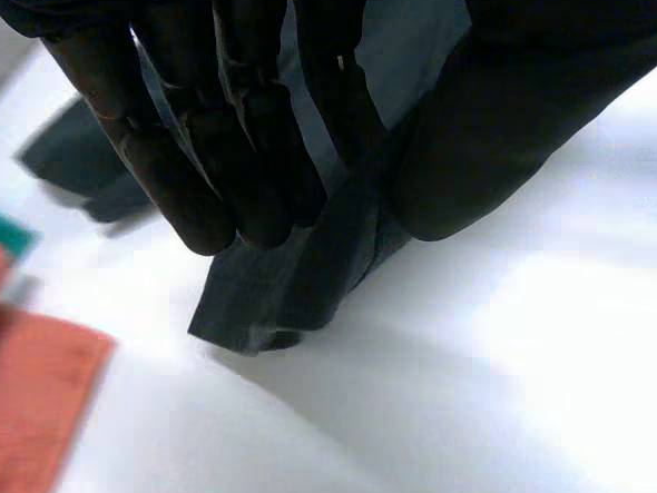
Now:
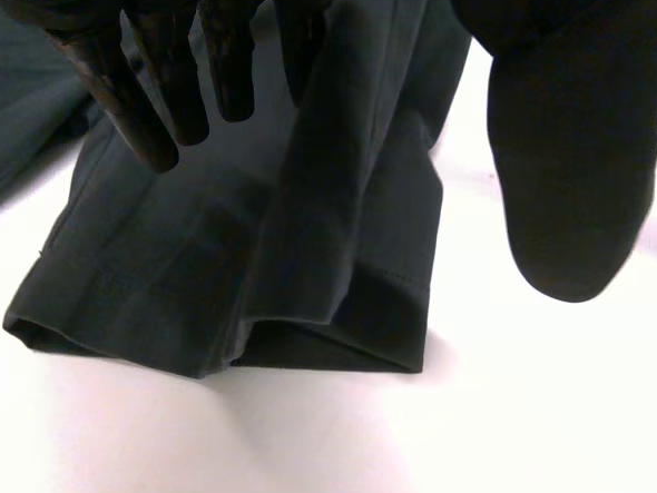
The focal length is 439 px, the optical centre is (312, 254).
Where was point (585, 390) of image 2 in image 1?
out of view
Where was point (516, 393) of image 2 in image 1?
out of view
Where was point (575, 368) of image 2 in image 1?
out of view
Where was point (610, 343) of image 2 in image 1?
out of view
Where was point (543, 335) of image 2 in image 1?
out of view
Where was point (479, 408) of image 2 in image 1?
out of view
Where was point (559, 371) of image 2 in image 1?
out of view
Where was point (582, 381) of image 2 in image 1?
out of view
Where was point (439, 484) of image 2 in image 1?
out of view
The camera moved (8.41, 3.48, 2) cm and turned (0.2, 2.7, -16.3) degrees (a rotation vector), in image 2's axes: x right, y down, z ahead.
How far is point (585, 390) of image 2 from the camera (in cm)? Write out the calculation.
Same point in image 1: out of view, so can't triangulate
Estimated depth ~ 21.1 cm
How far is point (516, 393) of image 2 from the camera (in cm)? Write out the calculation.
Same point in image 1: out of view, so can't triangulate
Estimated depth ~ 21.1 cm
